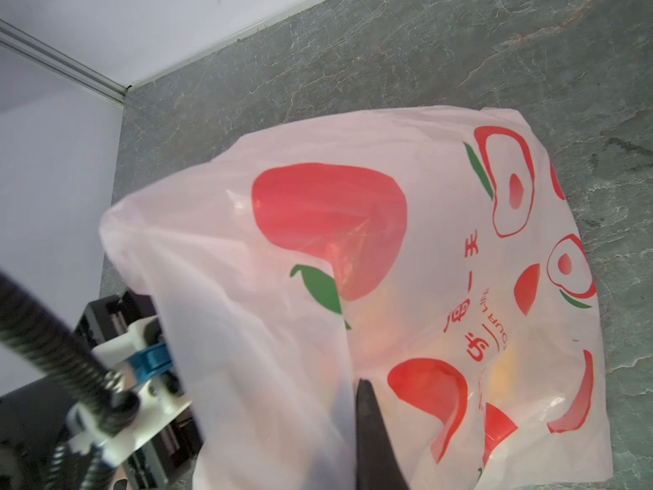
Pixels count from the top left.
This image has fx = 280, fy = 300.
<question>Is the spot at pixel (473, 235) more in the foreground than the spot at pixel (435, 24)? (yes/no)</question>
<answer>yes</answer>
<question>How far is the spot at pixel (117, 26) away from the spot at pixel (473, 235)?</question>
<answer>0.728 m</answer>
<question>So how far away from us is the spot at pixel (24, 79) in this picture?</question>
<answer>0.616 m</answer>
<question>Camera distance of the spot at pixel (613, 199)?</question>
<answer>0.233 m</answer>
